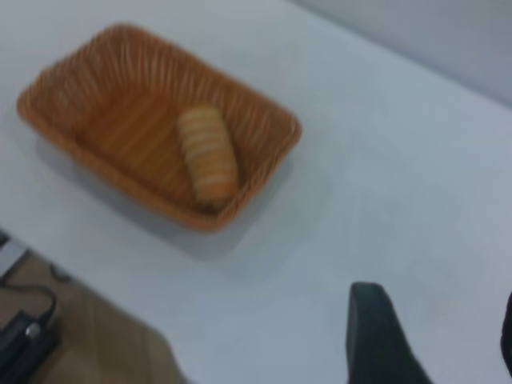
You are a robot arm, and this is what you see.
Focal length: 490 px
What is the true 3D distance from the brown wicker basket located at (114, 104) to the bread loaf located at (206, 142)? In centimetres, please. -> 16.3
